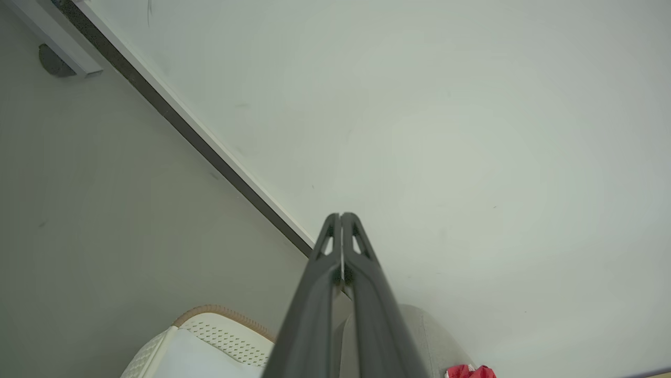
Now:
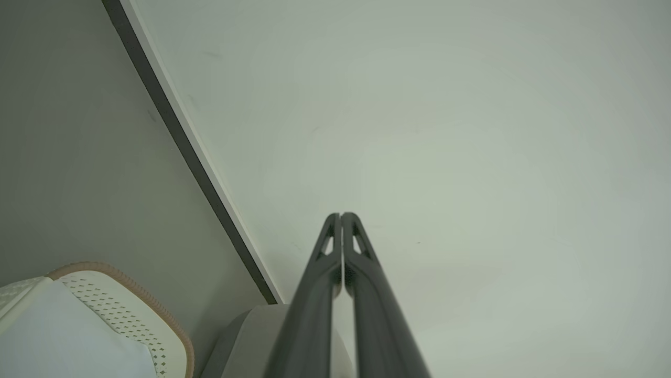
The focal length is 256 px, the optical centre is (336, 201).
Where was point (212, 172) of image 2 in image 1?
[274, 204]
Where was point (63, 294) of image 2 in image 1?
[190, 339]
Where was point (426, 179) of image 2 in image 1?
[480, 137]
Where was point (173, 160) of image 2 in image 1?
[241, 205]
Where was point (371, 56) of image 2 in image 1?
[376, 42]
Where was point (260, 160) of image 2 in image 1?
[311, 179]
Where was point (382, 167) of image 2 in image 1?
[428, 142]
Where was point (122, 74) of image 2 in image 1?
[181, 150]
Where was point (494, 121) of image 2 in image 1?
[533, 46]
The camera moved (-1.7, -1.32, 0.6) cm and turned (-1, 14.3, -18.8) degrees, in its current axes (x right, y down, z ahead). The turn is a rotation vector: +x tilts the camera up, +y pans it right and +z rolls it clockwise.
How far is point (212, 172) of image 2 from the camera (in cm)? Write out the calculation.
Same point in image 1: (274, 204)
Lens distortion: small
With the camera's turn undone = (274, 204) rotated by (1, -14.3, 18.8) degrees = (205, 166)
Shift in x = 205 - 212 = -7 px, too small to triangulate
Estimated depth ≈ 70.1 cm
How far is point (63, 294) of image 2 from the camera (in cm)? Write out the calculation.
Same point in image 1: (190, 339)
Lens distortion: too large to triangulate
Estimated depth ≈ 33.7 cm
